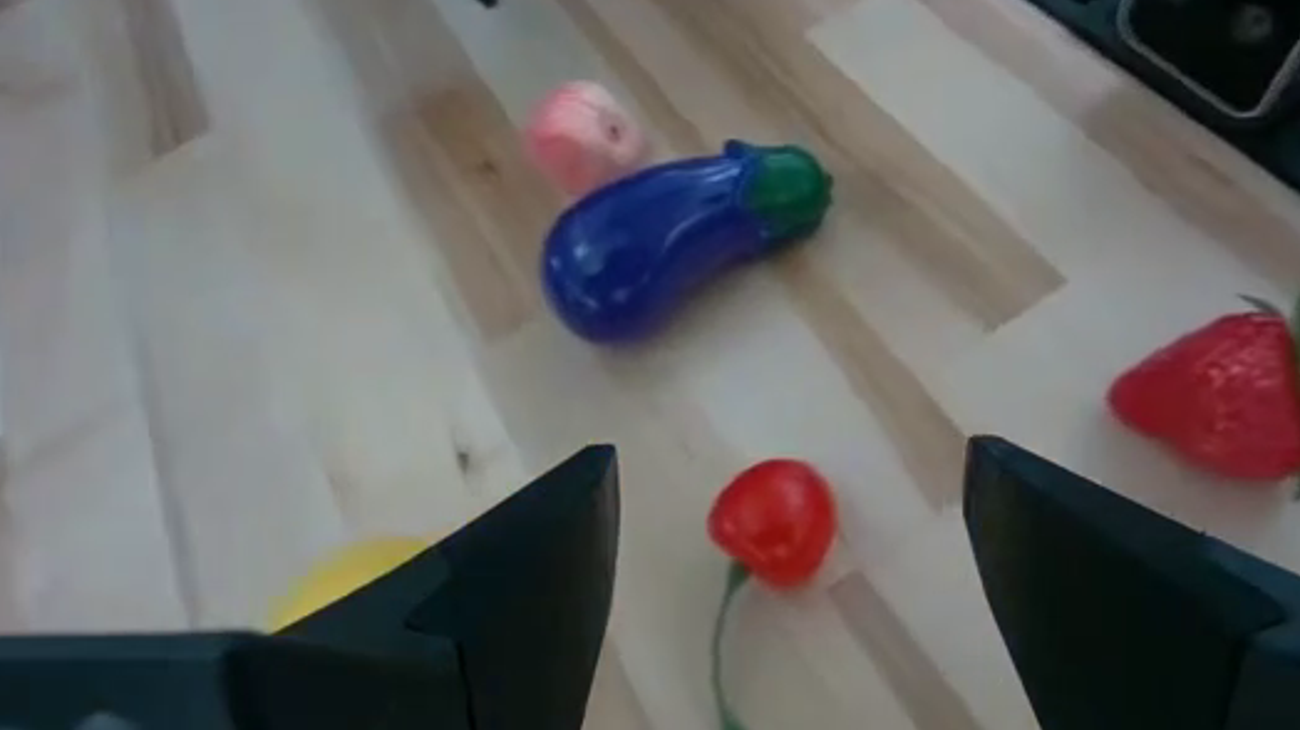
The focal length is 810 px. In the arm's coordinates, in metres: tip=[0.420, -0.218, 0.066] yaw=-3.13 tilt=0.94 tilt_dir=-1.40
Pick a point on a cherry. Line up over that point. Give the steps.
Cherry: pixel (775, 517)
Going straight down, the gripper lands at: (838, 608)
Gap right in the picture ≈ -0.010 m
Gap up in the picture ≈ 0.013 m
Picture right, in the arm's axes = (cos(yaw), sin(yaw)) = (cos(-3.13), sin(-3.13)) = (-1.000, -0.012)
Picture up, in the arm's axes = (-sin(yaw), cos(yaw)) = (0.012, -1.000)
Move = gap right · picture right + gap up · picture up = -0.010 · (-1.000, -0.012) + 0.013 · (0.012, -1.000) = (0.010, -0.013) m
New position = tip + move = (0.420, -0.218) + (0.010, -0.013) = (0.430, -0.231) m
Distance to move = √(0.010² + (-0.013)²) = 0.016 m
Lined up before moving (within 0.02 m)? 0.016 < 0.02, so yes
